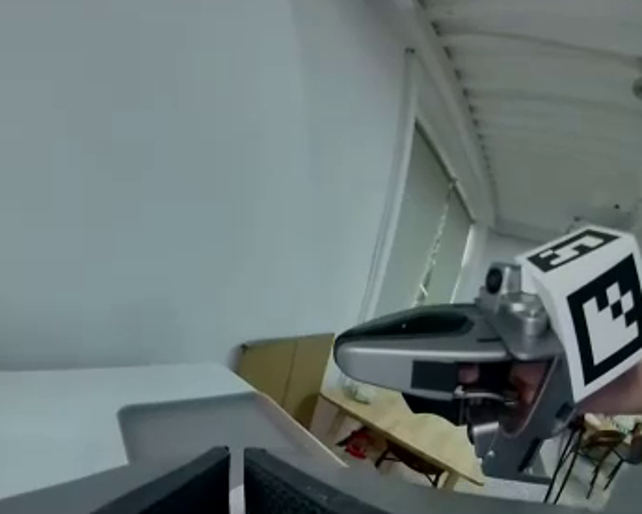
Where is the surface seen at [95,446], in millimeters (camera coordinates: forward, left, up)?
(224, 274, -235)

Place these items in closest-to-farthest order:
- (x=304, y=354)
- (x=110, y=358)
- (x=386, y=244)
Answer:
(x=110, y=358)
(x=304, y=354)
(x=386, y=244)

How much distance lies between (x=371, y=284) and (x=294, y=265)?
65.0 centimetres

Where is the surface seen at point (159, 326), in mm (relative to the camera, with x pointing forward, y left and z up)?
(625, 413, -173)

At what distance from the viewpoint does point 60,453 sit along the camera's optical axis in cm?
18.4

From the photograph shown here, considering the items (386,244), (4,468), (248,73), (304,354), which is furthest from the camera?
(386,244)

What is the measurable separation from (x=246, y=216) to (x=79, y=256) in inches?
18.59

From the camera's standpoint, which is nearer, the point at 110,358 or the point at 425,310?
the point at 425,310

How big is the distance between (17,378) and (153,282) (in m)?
0.38

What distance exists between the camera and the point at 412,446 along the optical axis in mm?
970

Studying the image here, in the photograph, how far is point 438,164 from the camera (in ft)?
8.71

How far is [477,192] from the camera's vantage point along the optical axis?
3.52 meters

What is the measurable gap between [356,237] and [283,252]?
48.9cm

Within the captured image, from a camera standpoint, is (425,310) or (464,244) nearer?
(425,310)

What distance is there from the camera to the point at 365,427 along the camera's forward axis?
3.891ft

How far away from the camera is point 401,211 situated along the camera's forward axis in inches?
82.11

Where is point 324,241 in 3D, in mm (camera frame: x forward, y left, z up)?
(1159, -15, 63)

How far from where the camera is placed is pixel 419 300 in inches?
115.65

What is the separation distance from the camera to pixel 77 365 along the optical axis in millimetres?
447

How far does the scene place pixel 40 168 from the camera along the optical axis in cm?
37.5

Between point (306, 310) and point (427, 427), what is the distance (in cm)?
77.5

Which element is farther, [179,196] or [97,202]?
[179,196]

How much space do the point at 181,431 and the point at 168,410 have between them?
4.7cm
